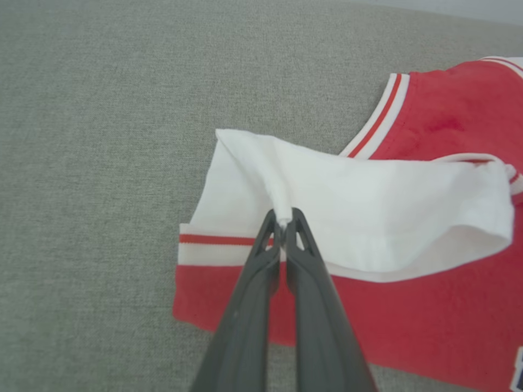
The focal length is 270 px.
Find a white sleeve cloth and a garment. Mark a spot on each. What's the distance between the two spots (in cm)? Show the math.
White sleeve cloth: pixel (410, 218), depth ≈ 11.1 cm
Garment: pixel (510, 323), depth ≈ 10.8 cm
Difference across the image ≈ 6.3 cm
Depth difference = 11.1 - 10.8 = 0.3 cm
Straight-line distance = sqrt(difference across the image^2 + depth difference^2) = sqrt(6.3^2 + 0.3^2) = 6.3 cm
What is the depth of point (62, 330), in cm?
10.9
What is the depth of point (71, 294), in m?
0.114
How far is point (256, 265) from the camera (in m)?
0.075
